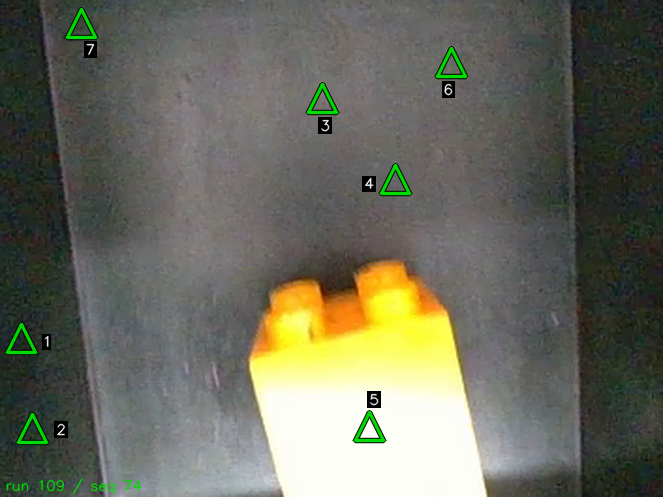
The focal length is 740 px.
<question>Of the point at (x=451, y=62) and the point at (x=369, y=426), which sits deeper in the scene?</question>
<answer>the point at (x=451, y=62)</answer>
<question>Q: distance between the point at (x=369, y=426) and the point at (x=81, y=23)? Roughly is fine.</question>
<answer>~4 in</answer>
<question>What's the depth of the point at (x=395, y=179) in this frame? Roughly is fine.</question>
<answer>~6 in</answer>
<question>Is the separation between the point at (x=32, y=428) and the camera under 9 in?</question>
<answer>yep</answer>
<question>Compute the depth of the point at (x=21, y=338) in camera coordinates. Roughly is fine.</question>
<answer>~5 in</answer>
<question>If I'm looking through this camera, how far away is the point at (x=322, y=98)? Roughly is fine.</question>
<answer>~6 in</answer>
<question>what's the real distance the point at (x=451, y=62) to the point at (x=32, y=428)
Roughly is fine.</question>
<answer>~4 in</answer>
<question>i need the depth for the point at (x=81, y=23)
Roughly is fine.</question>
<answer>~5 in</answer>
